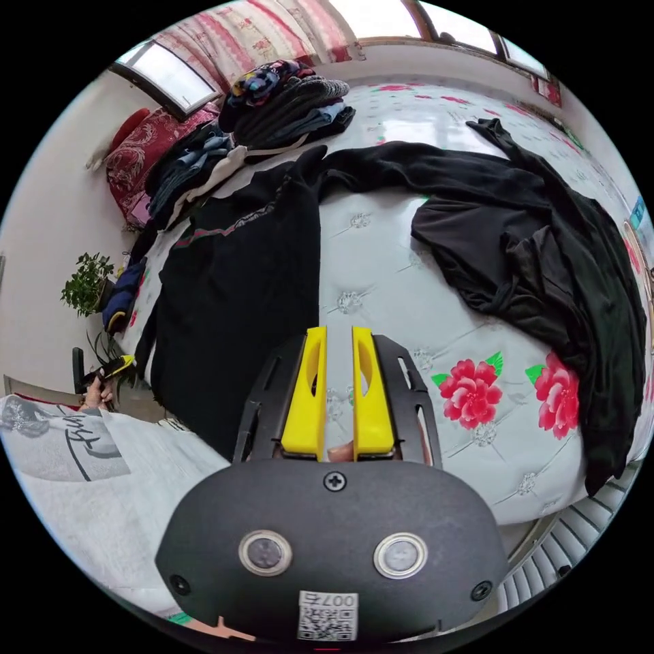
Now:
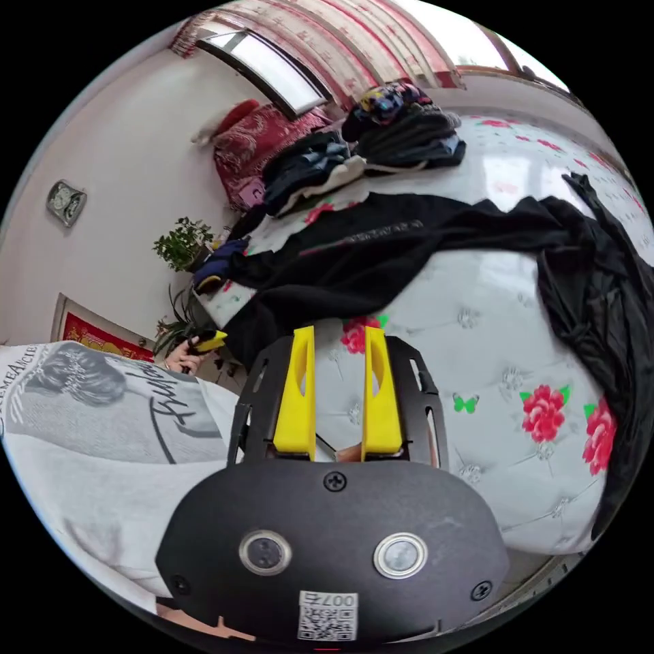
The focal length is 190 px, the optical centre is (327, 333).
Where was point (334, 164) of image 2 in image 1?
[216, 159]
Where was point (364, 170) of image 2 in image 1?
[244, 159]
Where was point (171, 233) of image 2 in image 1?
[73, 275]
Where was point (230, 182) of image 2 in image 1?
[124, 201]
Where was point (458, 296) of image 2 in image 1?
[336, 276]
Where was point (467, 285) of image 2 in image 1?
[346, 260]
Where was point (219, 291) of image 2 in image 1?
[127, 327]
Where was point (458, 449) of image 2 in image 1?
hidden
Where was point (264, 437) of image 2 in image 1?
on the gripper
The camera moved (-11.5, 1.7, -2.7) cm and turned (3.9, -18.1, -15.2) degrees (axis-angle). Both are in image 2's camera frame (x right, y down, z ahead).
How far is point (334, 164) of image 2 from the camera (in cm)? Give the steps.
Match in image 1: (216, 159)
Lens distortion: too large to triangulate
Estimated depth ≈ 70.2 cm
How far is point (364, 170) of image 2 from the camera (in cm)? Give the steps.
Match in image 1: (244, 159)
Lens distortion: too large to triangulate
Estimated depth ≈ 62.4 cm
